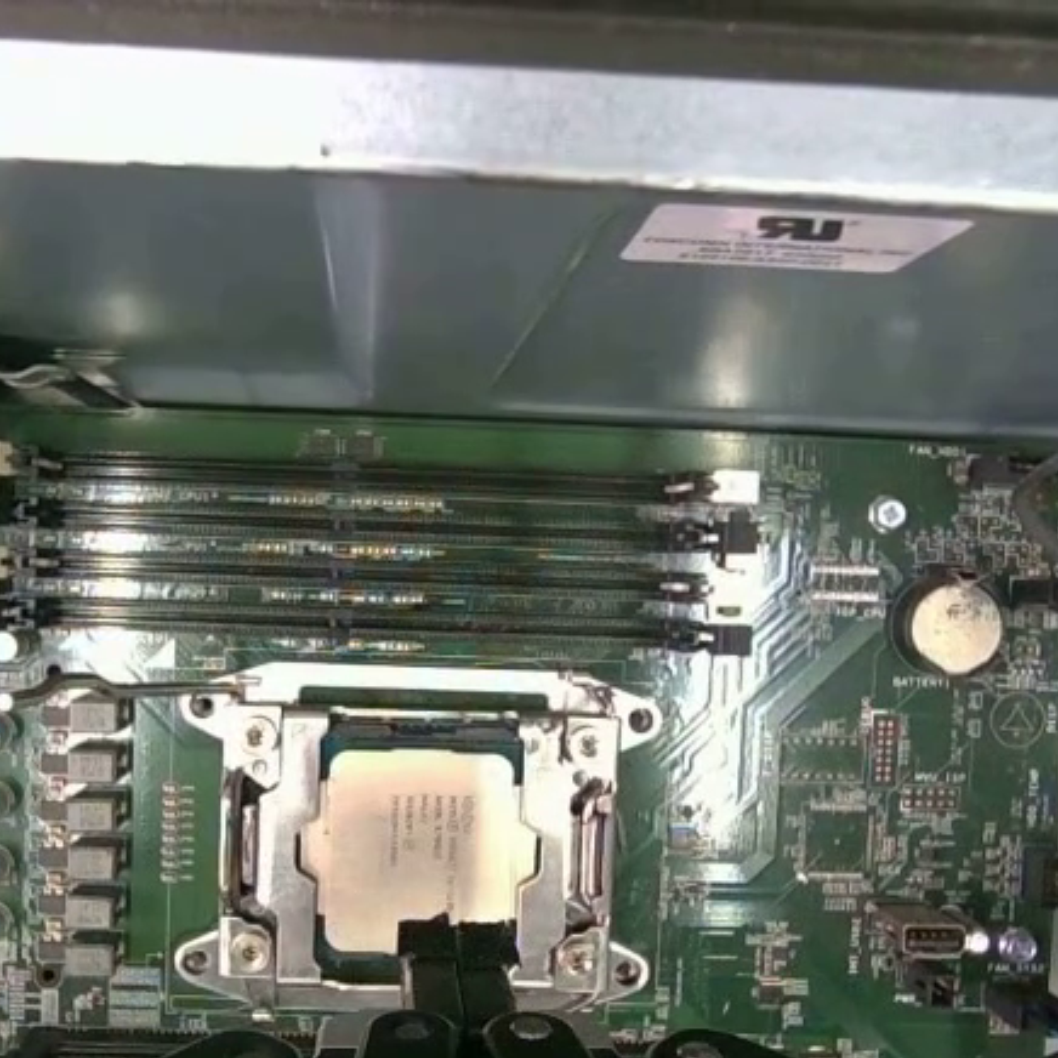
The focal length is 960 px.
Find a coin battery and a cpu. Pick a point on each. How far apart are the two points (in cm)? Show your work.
Coin battery: at (954, 627), depth ~ 20.7 cm
Cpu: at (416, 835), depth ~ 20.3 cm
Difference across the image ~ 12.5 cm
Depth difference = 20.7 - 20.3 = 0.4 cm
Total distance = sqrt(difference across the image**2 + depth difference**2) = sqrt(12.5**2 + 0.4**2) = 12.5 cm
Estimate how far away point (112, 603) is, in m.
0.207
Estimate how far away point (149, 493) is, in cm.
20.6
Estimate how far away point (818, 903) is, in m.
0.215
